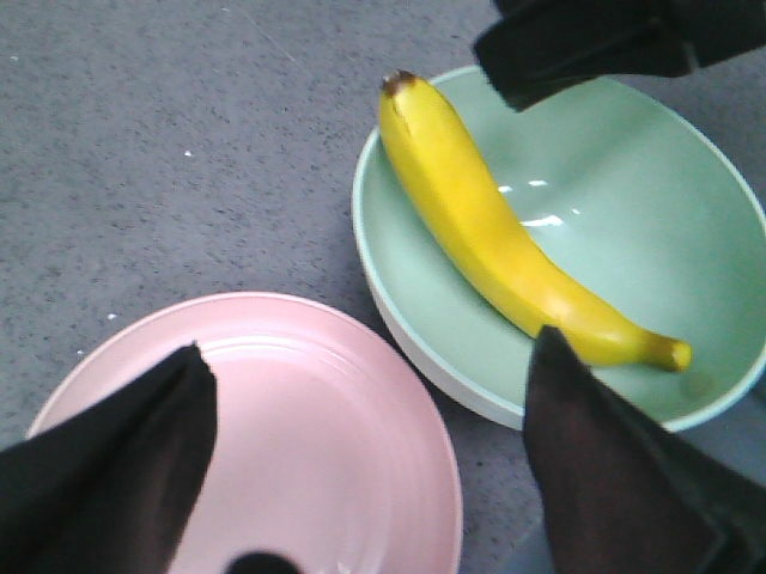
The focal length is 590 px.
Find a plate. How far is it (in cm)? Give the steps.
Position in the image: (333, 469)
Edges: (245, 293), (245, 551)
Size in the image = 551 - 293 = 258 px
Real size ≈ 12.1 cm
Distance from the camera = focal length · real size / size in the image = 590 · 12.1 / 258 = 27.7 cm
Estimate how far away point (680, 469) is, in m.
0.074
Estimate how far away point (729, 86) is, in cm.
47.1
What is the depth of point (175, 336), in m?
0.301
